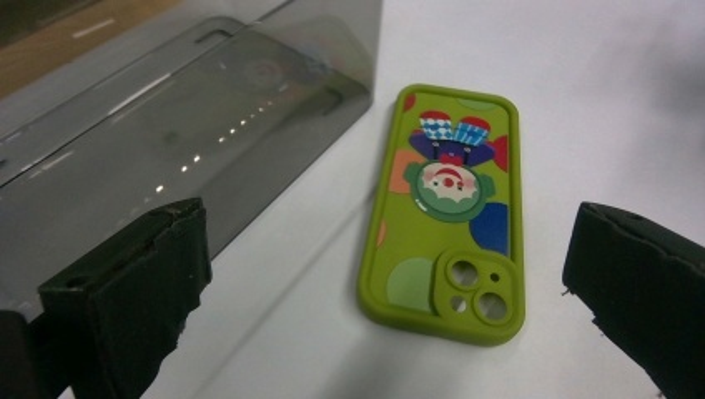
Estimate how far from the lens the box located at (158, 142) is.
22.1 cm
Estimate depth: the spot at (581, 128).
22.9 cm
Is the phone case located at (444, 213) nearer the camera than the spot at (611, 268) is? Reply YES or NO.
NO
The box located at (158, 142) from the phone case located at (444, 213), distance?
17.5 cm
